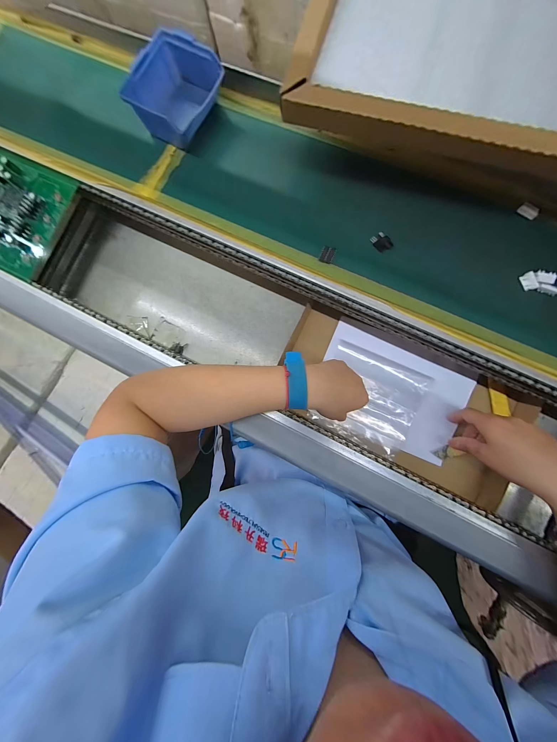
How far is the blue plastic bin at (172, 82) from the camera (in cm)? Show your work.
Opposite edges: (207, 46), (153, 137)
Real size ≈ 13.5 cm
Size in pixels = √((207 − 153)² + (137 − 46)²) = 106 px
Focal length ≈ 250 px
Distance from the camera = focal length × real size ÷ size in pixels = 250 × 13.5 ÷ 106 = 31.8 cm
